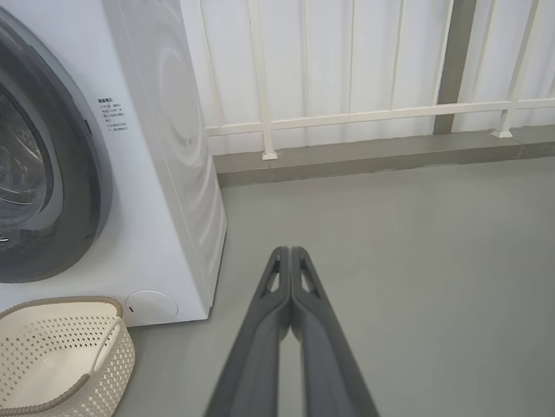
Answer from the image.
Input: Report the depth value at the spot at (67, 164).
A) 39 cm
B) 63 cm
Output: A
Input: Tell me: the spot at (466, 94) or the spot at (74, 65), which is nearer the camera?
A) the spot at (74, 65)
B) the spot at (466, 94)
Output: A
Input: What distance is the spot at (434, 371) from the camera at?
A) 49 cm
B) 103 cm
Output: A
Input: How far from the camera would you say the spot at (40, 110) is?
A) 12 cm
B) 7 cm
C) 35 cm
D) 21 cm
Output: C
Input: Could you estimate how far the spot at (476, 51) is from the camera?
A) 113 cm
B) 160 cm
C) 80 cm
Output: A
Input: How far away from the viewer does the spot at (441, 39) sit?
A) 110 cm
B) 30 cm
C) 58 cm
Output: A
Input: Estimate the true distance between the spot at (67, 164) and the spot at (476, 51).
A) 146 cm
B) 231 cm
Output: A
